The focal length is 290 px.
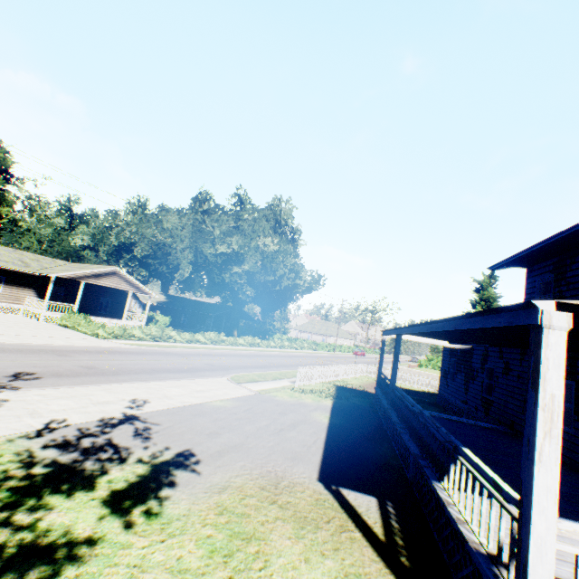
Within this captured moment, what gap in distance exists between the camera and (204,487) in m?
6.07

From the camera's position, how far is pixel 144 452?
7.03 m

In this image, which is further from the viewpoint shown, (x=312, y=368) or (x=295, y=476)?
(x=312, y=368)

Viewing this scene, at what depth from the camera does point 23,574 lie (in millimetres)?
3598

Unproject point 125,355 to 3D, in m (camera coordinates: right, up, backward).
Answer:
(-10.40, -4.21, -18.34)

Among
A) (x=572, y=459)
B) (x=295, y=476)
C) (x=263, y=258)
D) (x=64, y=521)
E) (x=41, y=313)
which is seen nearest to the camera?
(x=64, y=521)

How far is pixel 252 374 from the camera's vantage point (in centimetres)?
1920

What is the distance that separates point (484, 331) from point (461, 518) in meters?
5.04

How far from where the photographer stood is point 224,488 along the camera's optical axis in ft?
20.2

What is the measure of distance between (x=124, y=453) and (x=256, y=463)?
3173 millimetres

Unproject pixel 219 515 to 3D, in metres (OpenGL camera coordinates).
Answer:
(-1.28, -4.14, -5.30)

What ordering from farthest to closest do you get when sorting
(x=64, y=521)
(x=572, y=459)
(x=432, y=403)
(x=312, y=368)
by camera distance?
(x=432, y=403)
(x=312, y=368)
(x=572, y=459)
(x=64, y=521)

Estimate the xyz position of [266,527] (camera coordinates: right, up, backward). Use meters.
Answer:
(-0.41, -4.28, -5.20)

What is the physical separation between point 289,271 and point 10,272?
96.6 ft

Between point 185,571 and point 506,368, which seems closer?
point 185,571

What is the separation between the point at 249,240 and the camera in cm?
3906

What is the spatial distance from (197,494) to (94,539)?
1.87 metres

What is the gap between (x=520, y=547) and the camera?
323 centimetres

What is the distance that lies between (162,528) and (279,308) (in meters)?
42.2

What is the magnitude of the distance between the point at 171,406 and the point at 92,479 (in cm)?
499

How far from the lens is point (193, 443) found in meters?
7.97

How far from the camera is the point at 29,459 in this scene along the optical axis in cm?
596

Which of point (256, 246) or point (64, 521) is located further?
point (256, 246)
